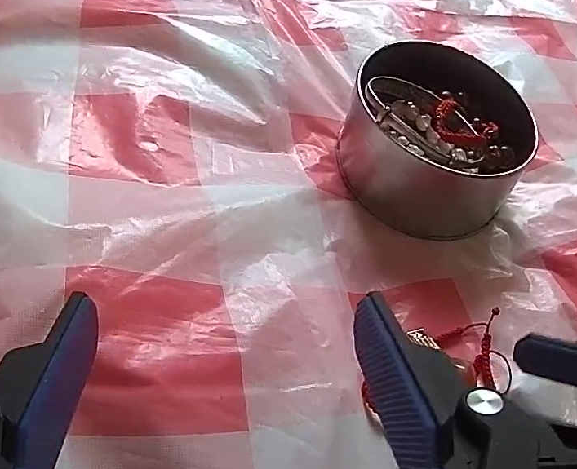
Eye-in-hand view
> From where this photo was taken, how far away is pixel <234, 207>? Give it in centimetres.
The camera is 20.8 centimetres from pixel <234, 207>.
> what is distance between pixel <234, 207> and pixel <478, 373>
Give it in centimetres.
Around 12.4 centimetres, point to point.
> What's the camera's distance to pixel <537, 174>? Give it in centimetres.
27.1 centimetres or so.
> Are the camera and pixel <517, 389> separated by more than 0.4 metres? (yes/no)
No
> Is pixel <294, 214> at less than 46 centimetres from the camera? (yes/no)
Yes
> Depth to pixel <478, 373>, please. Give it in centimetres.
Estimated at 19.3 centimetres.
